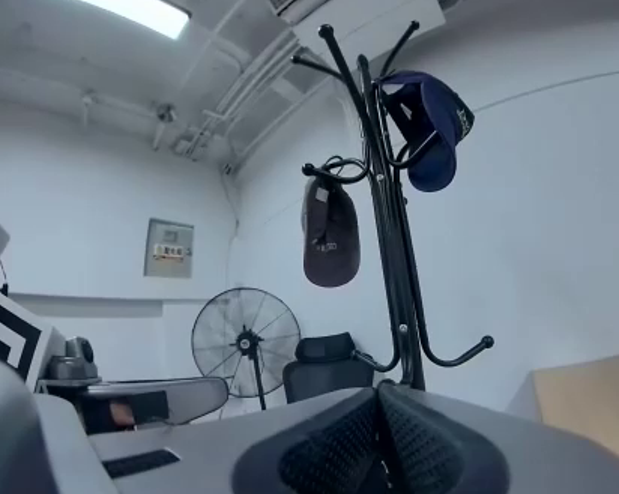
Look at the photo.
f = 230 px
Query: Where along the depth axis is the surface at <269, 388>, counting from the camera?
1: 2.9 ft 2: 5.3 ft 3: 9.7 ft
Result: 2
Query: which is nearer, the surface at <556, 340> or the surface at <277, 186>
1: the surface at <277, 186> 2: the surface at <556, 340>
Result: 2
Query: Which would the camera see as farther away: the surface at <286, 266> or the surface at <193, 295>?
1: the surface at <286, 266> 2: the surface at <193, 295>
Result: 2
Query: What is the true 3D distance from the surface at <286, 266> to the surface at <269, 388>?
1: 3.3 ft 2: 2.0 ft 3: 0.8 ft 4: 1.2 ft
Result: 1
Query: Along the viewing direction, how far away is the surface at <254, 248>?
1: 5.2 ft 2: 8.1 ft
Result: 2
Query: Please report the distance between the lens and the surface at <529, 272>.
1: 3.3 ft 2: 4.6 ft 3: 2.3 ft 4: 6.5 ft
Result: 3
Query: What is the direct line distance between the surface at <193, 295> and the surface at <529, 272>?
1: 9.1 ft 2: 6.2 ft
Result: 1
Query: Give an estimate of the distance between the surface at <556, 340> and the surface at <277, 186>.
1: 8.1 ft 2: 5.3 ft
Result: 1
